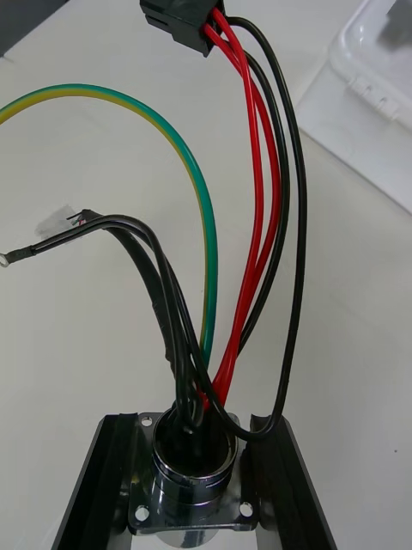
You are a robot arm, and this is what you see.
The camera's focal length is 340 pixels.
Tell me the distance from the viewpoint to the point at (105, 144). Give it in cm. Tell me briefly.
Its depth is about 30.4 centimeters.
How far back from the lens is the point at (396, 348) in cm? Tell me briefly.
About 31.6 centimeters from the camera.
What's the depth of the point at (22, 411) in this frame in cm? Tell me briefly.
The camera is 24.8 centimeters from the point at (22, 411).
